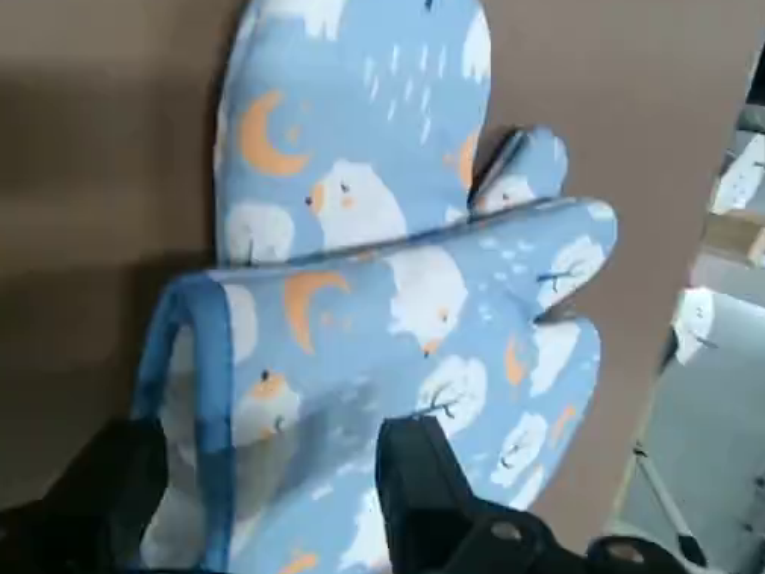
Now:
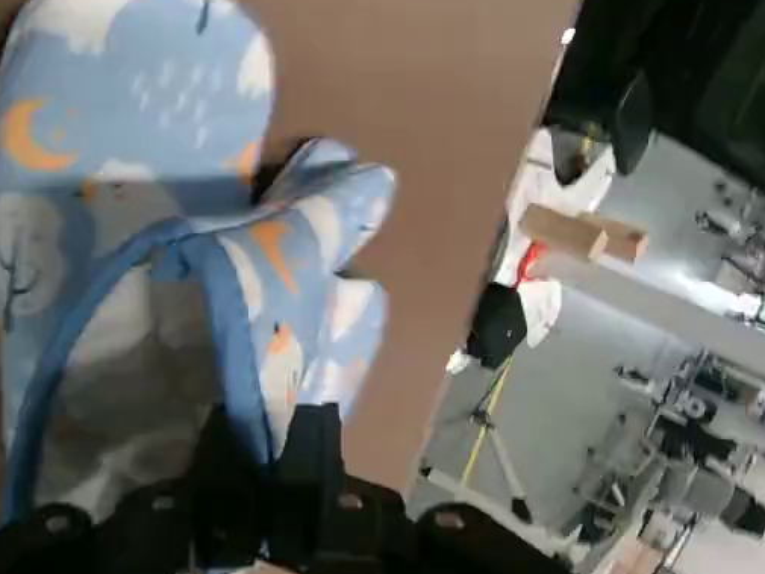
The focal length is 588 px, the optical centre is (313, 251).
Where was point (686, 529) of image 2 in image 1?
out of view
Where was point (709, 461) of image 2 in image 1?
out of view
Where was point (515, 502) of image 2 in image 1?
[682, 539]
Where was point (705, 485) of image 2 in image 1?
out of view
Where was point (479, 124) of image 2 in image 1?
[687, 103]
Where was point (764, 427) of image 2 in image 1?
out of view
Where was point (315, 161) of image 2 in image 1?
[530, 159]
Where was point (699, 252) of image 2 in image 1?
out of view
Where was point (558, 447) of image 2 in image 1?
[721, 477]
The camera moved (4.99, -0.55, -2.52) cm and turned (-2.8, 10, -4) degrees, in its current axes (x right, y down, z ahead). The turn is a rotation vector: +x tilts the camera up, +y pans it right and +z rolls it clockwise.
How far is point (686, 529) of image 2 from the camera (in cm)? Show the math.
Same point in image 1: out of view, so can't triangulate
Estimated depth ≈ 509.4 cm
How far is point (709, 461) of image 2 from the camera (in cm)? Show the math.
Same point in image 1: out of view, so can't triangulate
Estimated depth ≈ 499.8 cm
